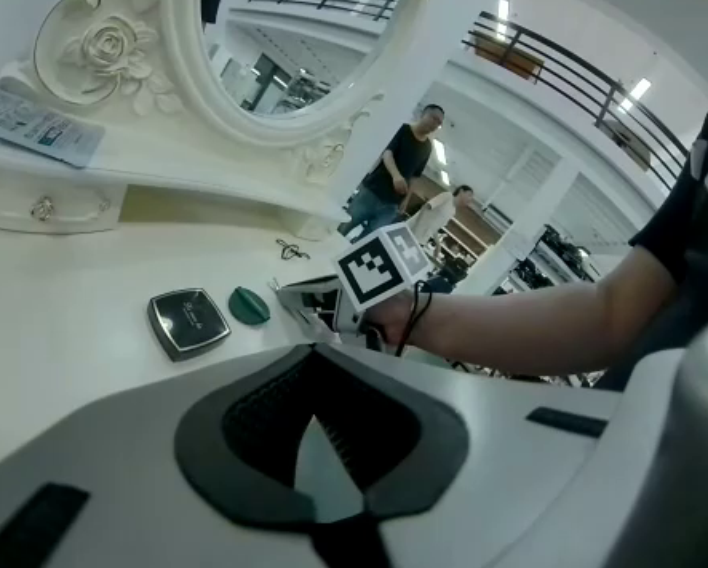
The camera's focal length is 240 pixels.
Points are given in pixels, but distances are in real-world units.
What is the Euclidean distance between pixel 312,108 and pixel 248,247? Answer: 35.1 cm.
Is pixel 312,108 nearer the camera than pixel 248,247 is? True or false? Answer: False.
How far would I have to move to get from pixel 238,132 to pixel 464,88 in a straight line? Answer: 290.6 cm.
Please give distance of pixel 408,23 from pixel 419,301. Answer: 63.6 cm.
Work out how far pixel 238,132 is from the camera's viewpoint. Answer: 32.0 cm.
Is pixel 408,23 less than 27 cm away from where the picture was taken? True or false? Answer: False.
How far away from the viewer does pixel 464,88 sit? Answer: 206.3 cm.
